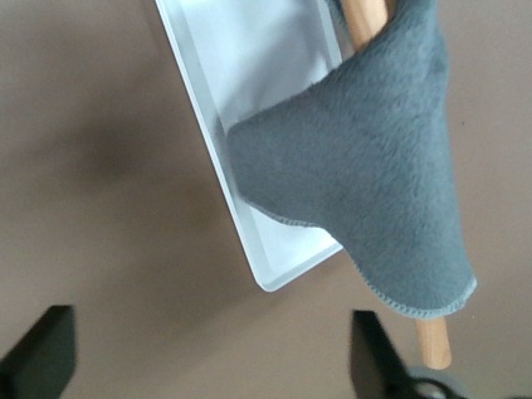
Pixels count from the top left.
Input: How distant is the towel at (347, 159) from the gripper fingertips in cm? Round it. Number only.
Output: 9
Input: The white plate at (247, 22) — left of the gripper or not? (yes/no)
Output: no
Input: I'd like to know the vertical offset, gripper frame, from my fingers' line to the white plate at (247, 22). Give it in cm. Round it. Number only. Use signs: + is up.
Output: +13
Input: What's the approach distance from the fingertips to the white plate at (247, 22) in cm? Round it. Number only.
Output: 14
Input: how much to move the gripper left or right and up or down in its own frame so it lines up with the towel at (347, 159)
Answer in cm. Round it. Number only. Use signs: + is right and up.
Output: (+6, +6)
